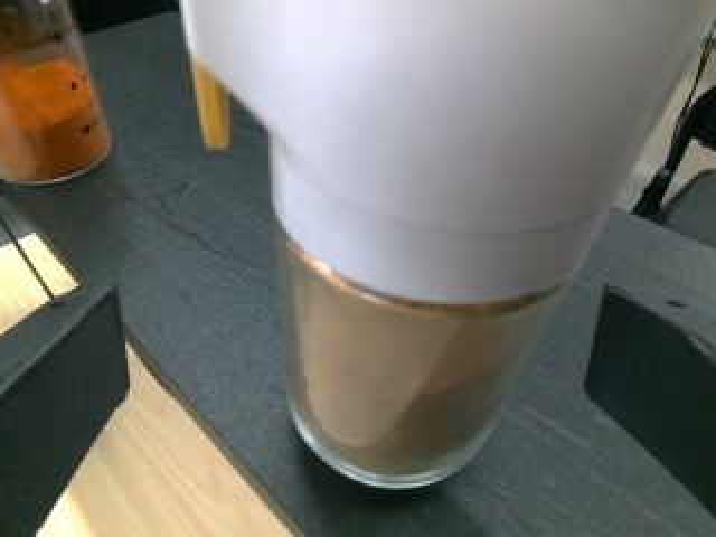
estimated depth of the jar seen at (410, 370) = 9.7 cm
the spot at (157, 470) camera depth = 32.5 cm
the spot at (92, 238) z-depth = 19.9 cm
point-to-point distance the spot at (171, 287)–the jar seen at (410, 370) = 11.9 cm
the spot at (582, 327) or the spot at (256, 213) farther away = the spot at (256, 213)
